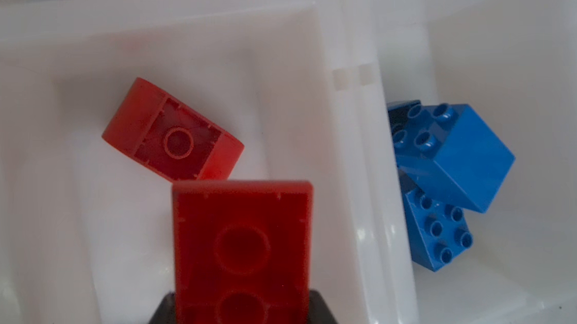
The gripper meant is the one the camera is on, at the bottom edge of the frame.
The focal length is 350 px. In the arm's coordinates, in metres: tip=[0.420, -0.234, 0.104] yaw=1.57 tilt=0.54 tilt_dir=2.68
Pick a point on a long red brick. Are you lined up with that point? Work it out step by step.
Long red brick: at (241, 226)
Spot straight below the gripper: (244, 314)
Gap right in the image ~ -0.005 m
Gap up in the image ~ 0.028 m
Image right, in the arm's axes = (cos(yaw), sin(yaw)) = (cos(1.57), sin(1.57)) = (0.001, 1.000)
Image up, in the arm's axes = (-sin(yaw), cos(yaw)) = (-1.000, 0.001)
Move = gap right * image right + gap up * image up = -0.005 * (0.001, 1.000) + 0.028 * (-1.000, 0.001) = (-0.028, -0.005) m
Goal = tip + move = (0.420, -0.234) + (-0.028, -0.005) = (0.392, -0.239) m
Length of the move = sqrt((-0.028)**2 + (-0.005)**2) = 0.028 m
Lined up (within 0.02 m)? 0.028 >= 0.02, so no
